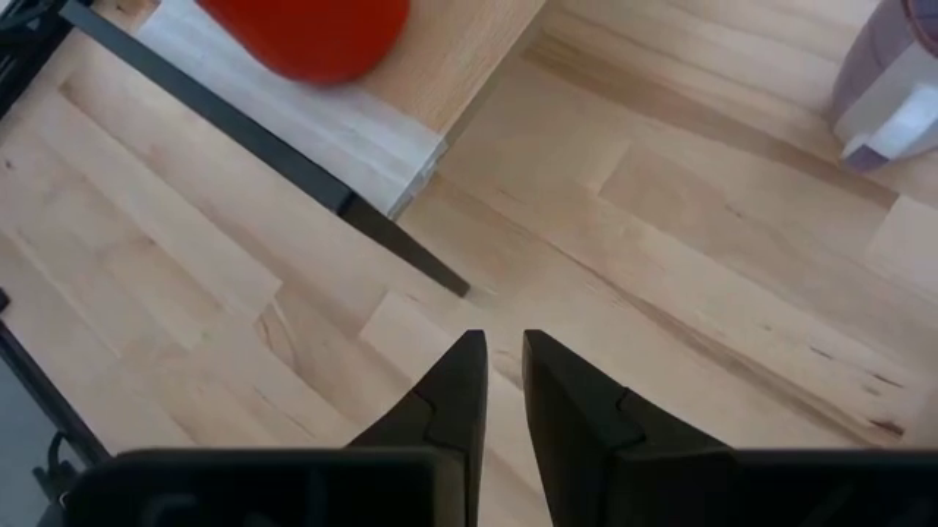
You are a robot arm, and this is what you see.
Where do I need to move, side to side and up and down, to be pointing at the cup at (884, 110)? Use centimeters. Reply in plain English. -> Go 19.3 centimetres to the right and 4.6 centimetres up.
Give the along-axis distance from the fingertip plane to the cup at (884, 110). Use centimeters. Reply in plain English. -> 14.6 centimetres ahead.
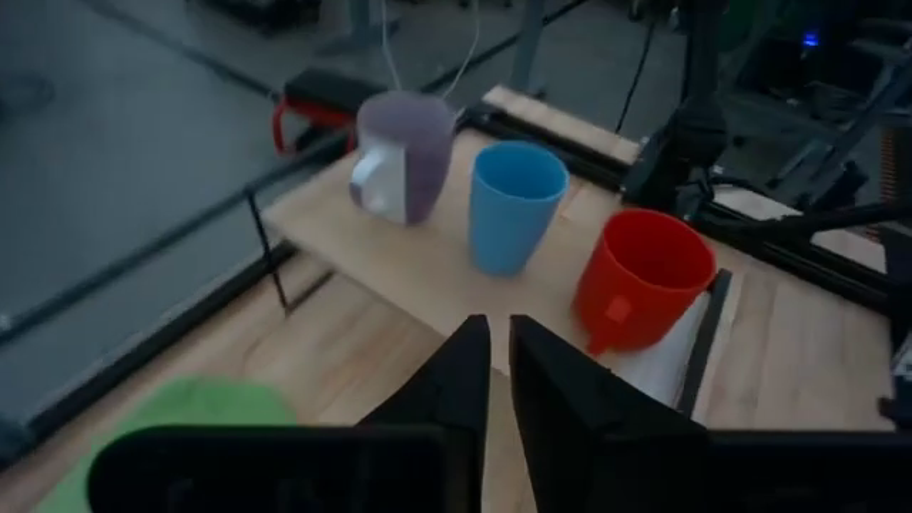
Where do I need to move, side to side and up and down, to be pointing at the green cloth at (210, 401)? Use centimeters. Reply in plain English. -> Go 25.5 centimetres to the left and 22.6 centimetres down.
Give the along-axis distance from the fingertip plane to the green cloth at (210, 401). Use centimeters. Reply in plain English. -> 27.6 centimetres ahead.
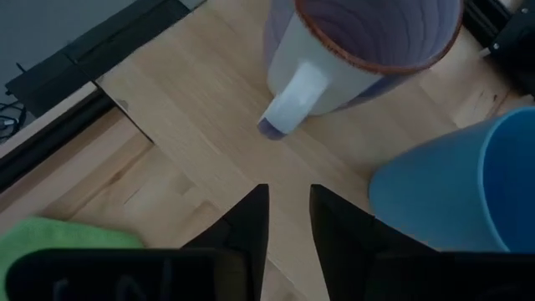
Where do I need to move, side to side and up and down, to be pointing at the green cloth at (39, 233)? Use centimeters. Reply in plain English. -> Go 24.1 centimetres to the left and 11.2 centimetres down.
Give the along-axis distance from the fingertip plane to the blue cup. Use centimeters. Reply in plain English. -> 1.1 centimetres ahead.
